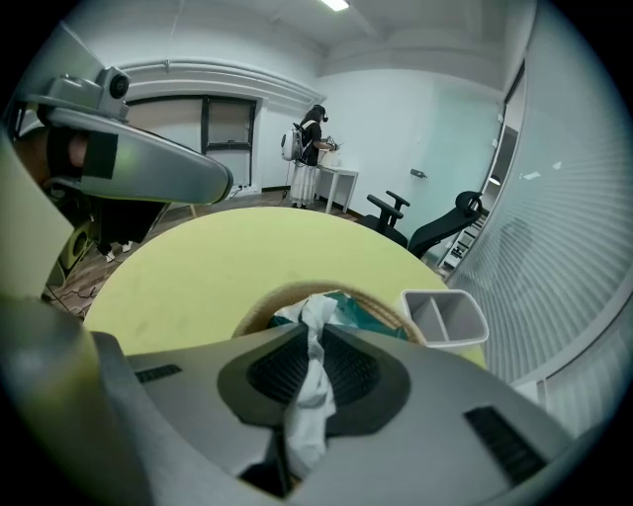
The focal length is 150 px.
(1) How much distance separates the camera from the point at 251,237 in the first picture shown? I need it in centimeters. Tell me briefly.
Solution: It's about 32.7 cm away.
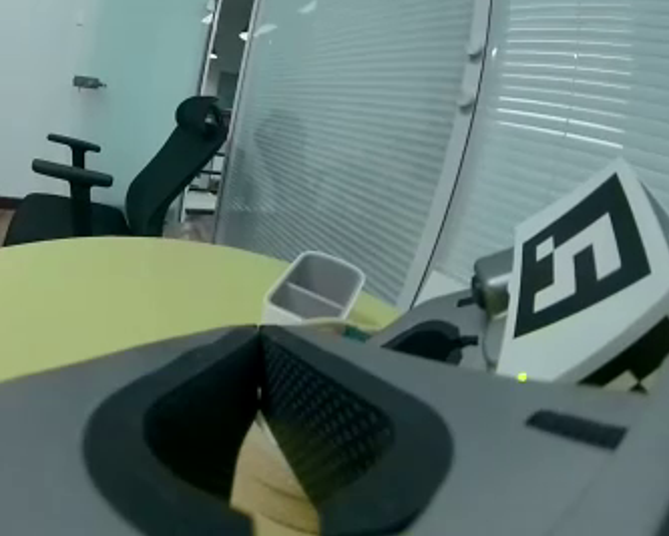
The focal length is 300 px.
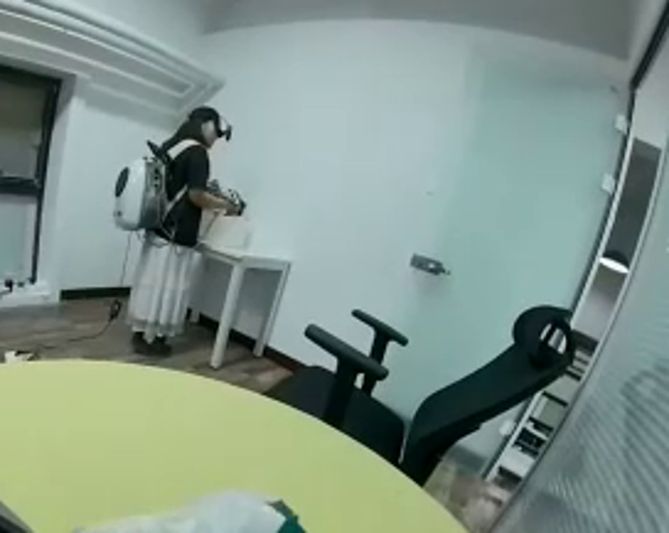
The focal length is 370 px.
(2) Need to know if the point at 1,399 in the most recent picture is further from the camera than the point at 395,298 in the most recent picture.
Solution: no
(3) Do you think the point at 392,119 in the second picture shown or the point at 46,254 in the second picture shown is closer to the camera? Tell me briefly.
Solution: It's the point at 46,254 in the second picture shown.
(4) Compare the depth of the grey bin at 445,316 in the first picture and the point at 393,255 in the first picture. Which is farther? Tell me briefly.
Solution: The point at 393,255 in the first picture is deeper.
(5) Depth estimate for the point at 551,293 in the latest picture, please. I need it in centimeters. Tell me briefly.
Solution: The camera is 171.0 cm from the point at 551,293 in the latest picture.
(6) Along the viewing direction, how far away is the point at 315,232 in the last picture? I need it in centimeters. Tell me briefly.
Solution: 224.6 cm or so.
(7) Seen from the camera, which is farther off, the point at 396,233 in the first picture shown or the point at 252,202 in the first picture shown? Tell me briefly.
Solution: I'd go with the point at 252,202 in the first picture shown.
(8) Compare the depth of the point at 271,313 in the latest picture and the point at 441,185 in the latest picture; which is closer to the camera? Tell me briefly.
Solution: The point at 441,185 in the latest picture, by the look of it.
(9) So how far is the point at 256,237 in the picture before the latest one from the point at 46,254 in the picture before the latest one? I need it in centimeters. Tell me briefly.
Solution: Straight line: 71.1 cm.
